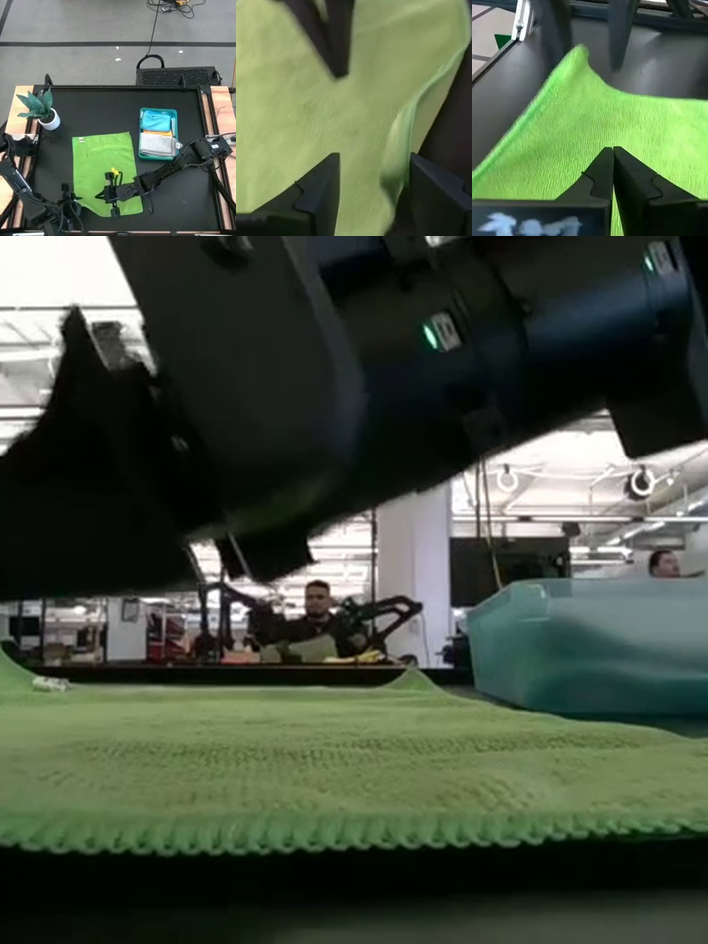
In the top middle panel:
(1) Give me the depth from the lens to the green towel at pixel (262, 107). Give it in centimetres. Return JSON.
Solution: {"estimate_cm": 20.7}
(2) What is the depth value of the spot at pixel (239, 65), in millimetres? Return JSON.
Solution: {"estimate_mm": 228}
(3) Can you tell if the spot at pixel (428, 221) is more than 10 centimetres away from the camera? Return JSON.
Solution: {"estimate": false}
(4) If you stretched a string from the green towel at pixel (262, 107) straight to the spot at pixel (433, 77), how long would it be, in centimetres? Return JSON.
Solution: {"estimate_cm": 14.2}
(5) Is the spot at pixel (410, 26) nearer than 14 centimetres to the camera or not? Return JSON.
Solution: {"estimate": false}
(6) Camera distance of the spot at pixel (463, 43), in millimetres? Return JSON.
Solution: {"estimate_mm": 167}
